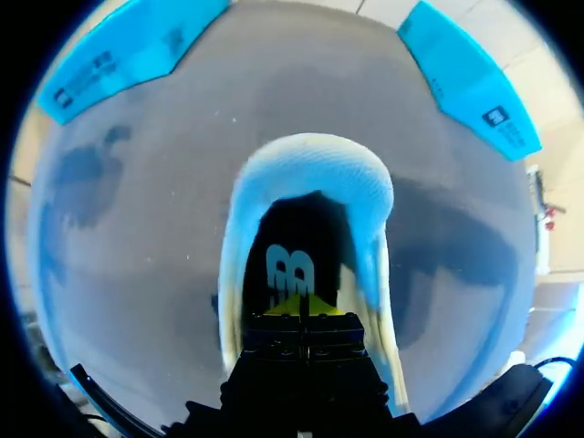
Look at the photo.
depth from camera for the insole @ (289, 272)
[millimeters] Use a full sentence. Answer: The insole @ (289, 272) is at a depth of 106 millimeters.
Tell me: pixel (224, 83) or pixel (443, 213), which is nearer the camera? Use a full sentence. Answer: Weighing pixel (224, 83) against pixel (443, 213) for camera distance, the nearer is pixel (224, 83).
Is pixel (324, 125) or is pixel (354, 320) the farther one from the camera? Use a full sentence. Answer: Of pixel (324, 125) and pixel (354, 320), the one farther from the camera is pixel (324, 125).
If I drew a straight line from pixel (395, 78) to the insole @ (289, 272), how long would it be in millimeters? Use a full sentence. Answer: Pixel (395, 78) and the insole @ (289, 272) sit about 305 millimeters from each other.
Which sits closer to the camera, pixel (220, 350) or pixel (395, 78), in this frame? Use a full sentence. Answer: From the camera's viewpoint, the closer of pixel (220, 350) and pixel (395, 78) is pixel (220, 350).
